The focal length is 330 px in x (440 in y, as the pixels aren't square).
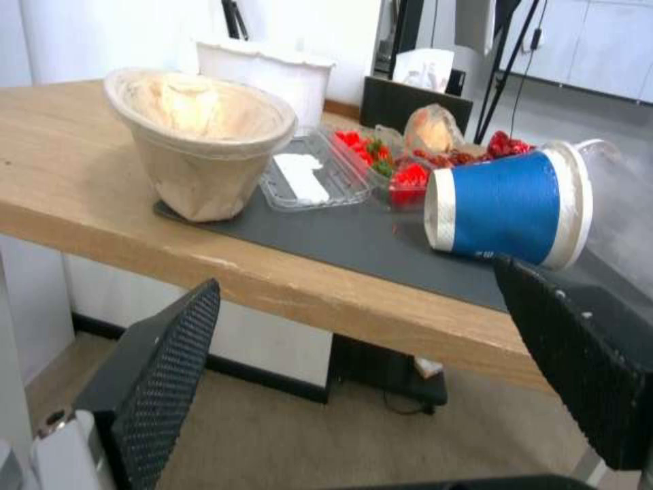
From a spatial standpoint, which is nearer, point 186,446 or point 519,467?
point 186,446

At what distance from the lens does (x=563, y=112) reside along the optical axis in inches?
100.68

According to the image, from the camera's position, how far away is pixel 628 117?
250.9cm

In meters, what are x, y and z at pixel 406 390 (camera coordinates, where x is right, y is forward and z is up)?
(0.263, 1.117, -0.350)

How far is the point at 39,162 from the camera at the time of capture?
292 mm

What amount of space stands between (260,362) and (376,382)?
392 mm

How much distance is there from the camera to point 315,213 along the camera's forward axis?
30.9 centimetres

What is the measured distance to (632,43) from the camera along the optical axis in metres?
2.11

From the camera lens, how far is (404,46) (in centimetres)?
98.3

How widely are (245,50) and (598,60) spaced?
8.783 ft

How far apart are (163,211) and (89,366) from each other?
1.06 m

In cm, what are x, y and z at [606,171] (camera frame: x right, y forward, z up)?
(27.7, 32.7, 6.2)

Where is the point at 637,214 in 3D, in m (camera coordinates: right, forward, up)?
(0.279, 0.297, 0.027)

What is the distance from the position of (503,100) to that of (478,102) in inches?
8.70

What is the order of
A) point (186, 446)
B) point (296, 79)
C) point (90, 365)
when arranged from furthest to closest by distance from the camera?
point (90, 365), point (186, 446), point (296, 79)

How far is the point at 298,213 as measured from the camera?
0.30 meters

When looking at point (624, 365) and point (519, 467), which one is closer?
point (624, 365)

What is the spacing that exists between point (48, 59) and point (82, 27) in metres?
0.12

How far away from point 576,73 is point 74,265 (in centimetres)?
289.3

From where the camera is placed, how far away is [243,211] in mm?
285

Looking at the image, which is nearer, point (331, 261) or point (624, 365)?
point (624, 365)

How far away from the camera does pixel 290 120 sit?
0.823 feet

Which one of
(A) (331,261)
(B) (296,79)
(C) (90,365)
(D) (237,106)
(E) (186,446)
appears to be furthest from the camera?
(C) (90,365)
